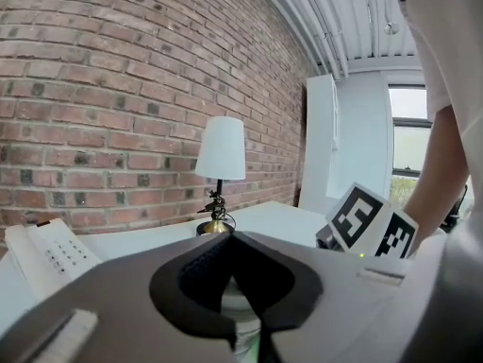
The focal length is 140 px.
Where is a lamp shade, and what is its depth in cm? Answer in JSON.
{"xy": [221, 159], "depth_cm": 38.2}
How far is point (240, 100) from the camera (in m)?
0.707
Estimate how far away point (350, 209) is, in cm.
12.4
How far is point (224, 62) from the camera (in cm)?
61.0
